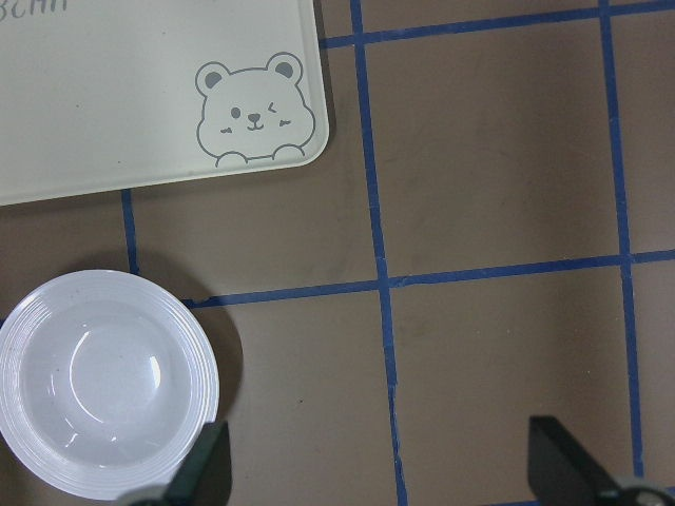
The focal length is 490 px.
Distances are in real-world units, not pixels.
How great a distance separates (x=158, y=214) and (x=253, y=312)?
0.445ft

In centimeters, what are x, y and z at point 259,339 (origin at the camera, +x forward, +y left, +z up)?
(49.3, 8.0, -8.7)

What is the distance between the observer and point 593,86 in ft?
1.542

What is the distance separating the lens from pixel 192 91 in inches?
18.76

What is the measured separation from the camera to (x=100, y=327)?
0.485 m

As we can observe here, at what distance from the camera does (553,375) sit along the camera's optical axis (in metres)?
0.489

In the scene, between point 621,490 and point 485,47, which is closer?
point 621,490

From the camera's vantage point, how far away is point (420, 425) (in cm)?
49.5

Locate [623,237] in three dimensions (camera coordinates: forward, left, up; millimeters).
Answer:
(479, -278, 15)

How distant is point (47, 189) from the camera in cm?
48.7

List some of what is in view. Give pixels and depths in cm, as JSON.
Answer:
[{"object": "plate", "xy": [107, 395], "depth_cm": 49.5}]

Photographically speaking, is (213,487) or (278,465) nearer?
(213,487)

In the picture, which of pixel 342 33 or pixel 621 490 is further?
pixel 342 33

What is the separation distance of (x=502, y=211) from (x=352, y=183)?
0.488 feet

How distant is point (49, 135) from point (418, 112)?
0.364 m

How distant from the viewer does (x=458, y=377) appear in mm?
491

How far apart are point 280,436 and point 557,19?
49.2 cm

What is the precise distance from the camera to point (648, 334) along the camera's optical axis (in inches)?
19.06
